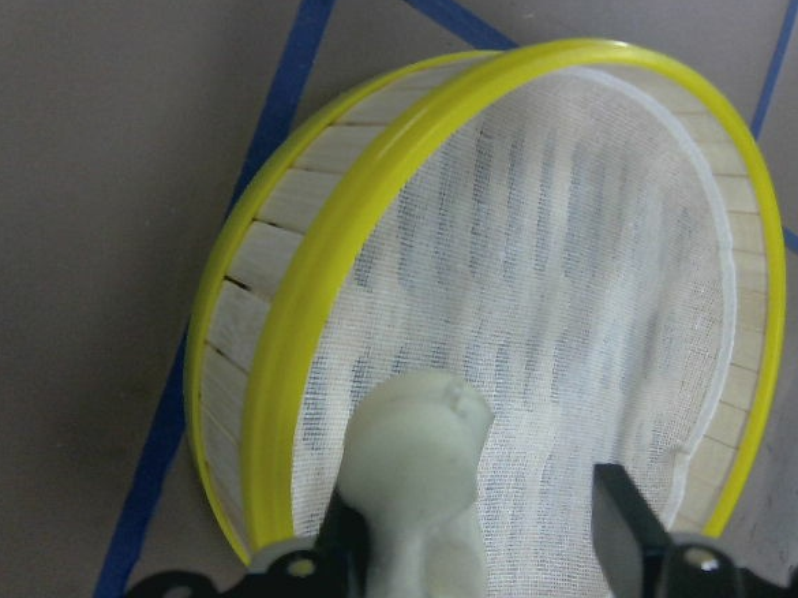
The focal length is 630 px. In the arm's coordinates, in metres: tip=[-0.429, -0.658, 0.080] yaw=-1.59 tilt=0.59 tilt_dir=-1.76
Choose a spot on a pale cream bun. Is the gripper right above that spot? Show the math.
Pale cream bun: pixel (416, 475)
Going straight down, the gripper lands at: (344, 398)
Error right in the picture: about -0.024 m, ignoring height (the point only appears right of the landing spot because of the viewpoint)
Error up in the picture: about 0.018 m, ignoring height (the point only appears below the landing spot because of the viewpoint)
Picture right, in the arm's axes = (cos(yaw), sin(yaw)) = (cos(-1.59), sin(-1.59)) = (-0.019, -1.000)
Picture up, in the arm's axes = (-sin(yaw), cos(yaw)) = (1.000, -0.019)
Move = error right * picture right + error up * picture up = -0.024 * (-0.019, -1.000) + 0.018 * (1.000, -0.019) = (0.018, 0.024) m
Goal = tip + move = (-0.429, -0.658) + (0.018, 0.024) = (-0.411, -0.634) m
Length of the move = sqrt(0.018^2 + 0.024^2) = 0.030 m
Lined up (within 0.02 m)? 0.030 >= 0.02, so no
